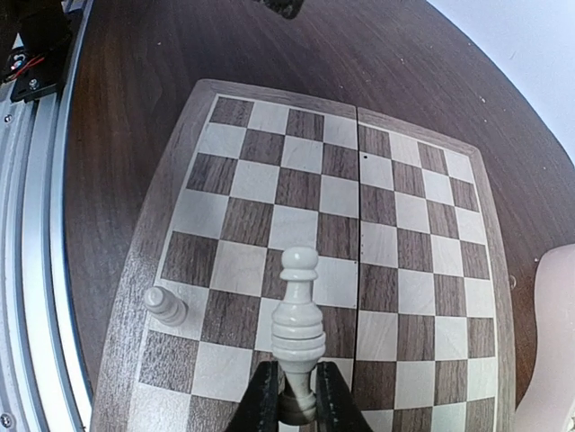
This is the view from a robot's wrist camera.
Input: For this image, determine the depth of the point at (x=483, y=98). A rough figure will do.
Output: The depth is 38 cm.
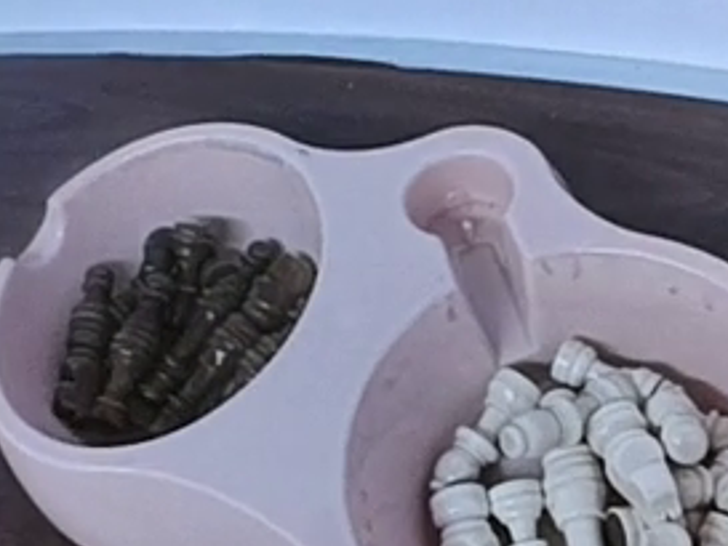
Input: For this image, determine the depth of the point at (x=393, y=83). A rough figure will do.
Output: The depth is 40 cm.
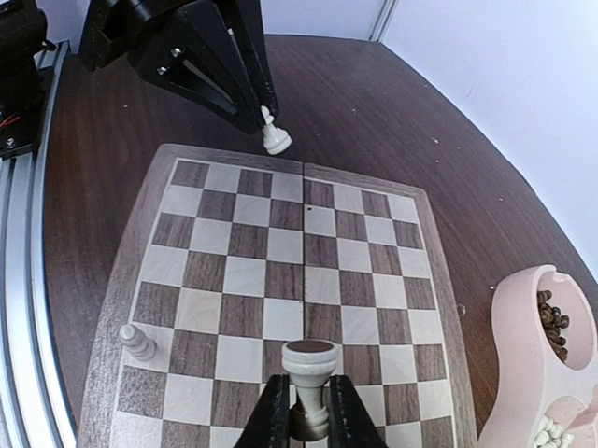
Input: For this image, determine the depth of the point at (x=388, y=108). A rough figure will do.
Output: The depth is 48 cm.
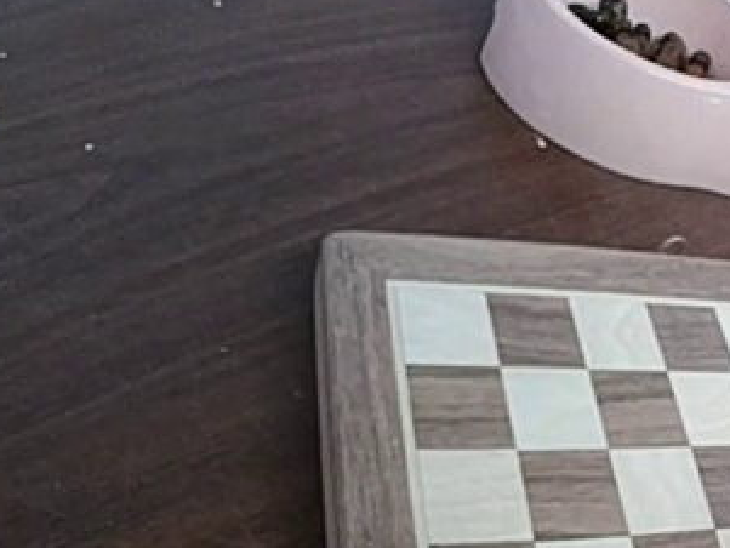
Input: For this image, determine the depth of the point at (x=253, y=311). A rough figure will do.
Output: The depth is 28 cm.
